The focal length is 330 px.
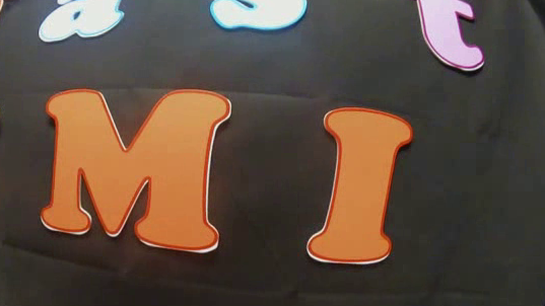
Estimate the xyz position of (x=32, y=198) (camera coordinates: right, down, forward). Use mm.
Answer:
(-474, 84, 518)

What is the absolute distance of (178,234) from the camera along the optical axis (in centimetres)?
53.0

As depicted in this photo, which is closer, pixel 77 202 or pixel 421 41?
pixel 77 202

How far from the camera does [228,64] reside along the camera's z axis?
0.56m

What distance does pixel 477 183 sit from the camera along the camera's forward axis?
22.41 inches

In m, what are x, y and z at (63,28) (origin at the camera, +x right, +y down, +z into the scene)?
(-0.428, -0.335, 0.560)

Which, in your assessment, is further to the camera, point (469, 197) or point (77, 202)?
point (469, 197)

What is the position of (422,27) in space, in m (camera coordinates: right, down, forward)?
(0.312, -0.299, 0.573)

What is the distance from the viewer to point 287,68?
55.9 cm

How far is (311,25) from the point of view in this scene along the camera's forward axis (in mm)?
567

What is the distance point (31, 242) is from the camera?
1.701 ft

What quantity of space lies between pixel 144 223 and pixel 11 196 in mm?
321

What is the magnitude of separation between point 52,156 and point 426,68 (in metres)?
0.74

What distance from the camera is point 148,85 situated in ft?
1.80

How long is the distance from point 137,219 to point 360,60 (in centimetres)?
51.7

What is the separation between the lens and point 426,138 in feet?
1.85

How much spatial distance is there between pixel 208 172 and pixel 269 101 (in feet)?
0.56

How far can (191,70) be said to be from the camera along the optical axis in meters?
0.56

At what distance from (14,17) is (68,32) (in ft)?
0.73

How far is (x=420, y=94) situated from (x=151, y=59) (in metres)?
0.50
